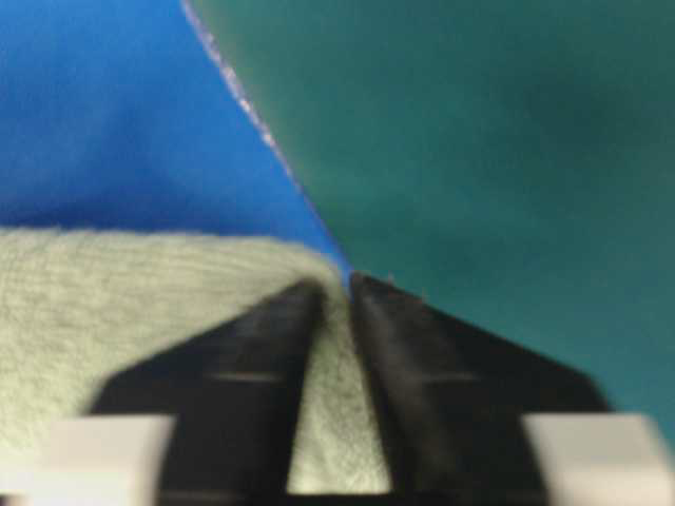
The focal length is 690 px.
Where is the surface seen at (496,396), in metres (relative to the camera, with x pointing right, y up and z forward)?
(0.020, -0.017, 0.085)

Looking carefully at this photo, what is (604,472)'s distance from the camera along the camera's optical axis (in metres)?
0.077

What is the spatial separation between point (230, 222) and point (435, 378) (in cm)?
16.2

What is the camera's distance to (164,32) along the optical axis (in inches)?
9.15

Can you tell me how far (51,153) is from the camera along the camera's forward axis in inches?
8.75

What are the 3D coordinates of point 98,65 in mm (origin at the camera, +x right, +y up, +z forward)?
(-78, 65, 227)

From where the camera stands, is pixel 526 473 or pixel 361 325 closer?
pixel 526 473

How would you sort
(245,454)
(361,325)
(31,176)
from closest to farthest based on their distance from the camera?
(245,454), (361,325), (31,176)

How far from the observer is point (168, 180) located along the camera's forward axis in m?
0.236

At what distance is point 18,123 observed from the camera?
21.9 cm

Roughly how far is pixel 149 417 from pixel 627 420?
5.5cm

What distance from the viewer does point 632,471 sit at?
73 mm

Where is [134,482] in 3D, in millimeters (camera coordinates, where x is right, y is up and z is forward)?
(-22, -24, 76)

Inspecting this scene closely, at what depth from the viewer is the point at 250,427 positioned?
7.9cm

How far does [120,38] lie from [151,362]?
0.167m

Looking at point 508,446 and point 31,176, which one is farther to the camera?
point 31,176

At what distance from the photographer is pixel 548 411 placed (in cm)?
8.1

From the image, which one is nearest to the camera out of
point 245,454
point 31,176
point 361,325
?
point 245,454

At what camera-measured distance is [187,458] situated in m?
0.077

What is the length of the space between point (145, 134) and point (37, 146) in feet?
0.112

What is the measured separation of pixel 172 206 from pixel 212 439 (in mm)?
169

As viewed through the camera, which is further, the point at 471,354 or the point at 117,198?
the point at 117,198
